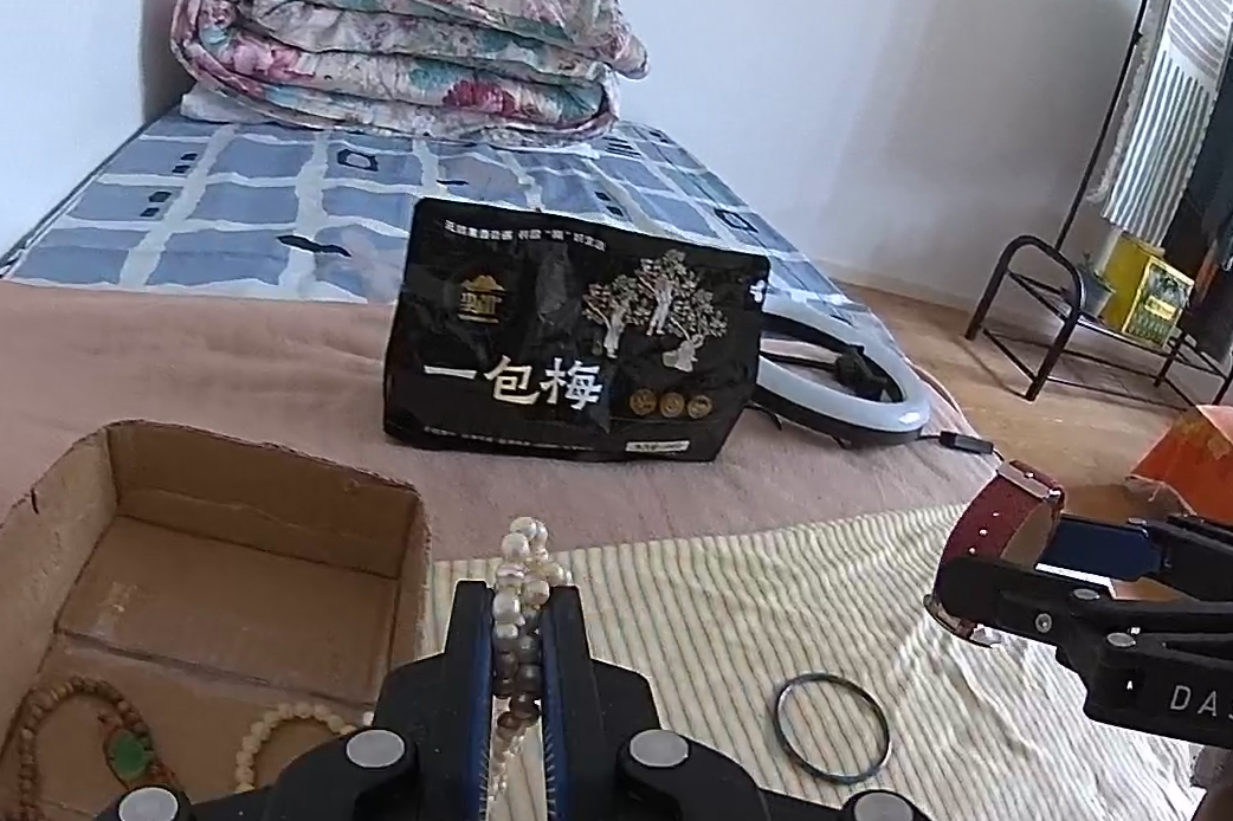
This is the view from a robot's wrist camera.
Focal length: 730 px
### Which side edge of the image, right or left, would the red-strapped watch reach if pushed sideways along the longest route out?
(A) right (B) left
B

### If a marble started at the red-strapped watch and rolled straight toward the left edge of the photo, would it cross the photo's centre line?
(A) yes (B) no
A

